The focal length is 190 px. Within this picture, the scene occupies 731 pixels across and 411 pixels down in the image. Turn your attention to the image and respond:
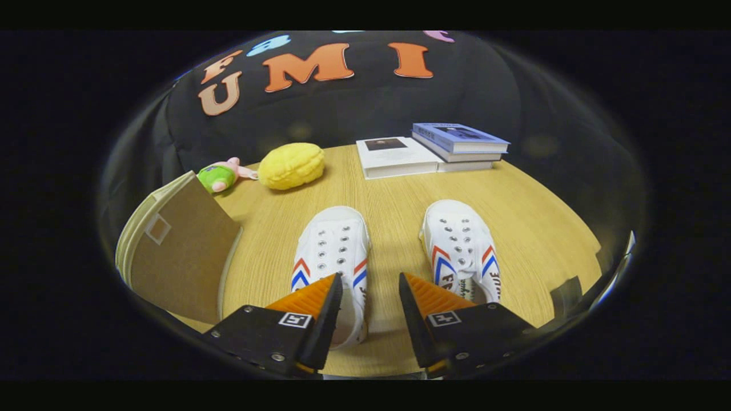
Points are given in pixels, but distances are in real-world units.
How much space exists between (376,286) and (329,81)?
31.05 inches

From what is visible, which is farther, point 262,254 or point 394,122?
point 394,122

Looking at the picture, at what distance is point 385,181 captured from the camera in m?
0.388

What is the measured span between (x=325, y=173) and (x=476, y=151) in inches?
14.45

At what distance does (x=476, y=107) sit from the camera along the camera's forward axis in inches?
24.82

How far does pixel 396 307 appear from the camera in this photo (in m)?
0.167

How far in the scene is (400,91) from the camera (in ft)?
1.956

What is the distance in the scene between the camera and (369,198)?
33.7 centimetres

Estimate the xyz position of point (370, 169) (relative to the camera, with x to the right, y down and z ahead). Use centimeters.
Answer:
(-0.4, -10.7, 38.8)

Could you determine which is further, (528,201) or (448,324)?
(528,201)

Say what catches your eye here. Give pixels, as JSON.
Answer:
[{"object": "storage box", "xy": [183, 251]}]

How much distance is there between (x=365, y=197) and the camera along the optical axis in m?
0.338

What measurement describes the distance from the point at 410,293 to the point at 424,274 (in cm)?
9.8

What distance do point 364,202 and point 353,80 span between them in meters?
0.618

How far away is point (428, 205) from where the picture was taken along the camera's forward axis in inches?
12.13

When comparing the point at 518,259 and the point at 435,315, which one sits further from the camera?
the point at 518,259

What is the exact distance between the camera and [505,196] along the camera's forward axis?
0.320 m

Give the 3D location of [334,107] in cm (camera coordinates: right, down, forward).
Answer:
(-15.0, -48.6, 63.2)
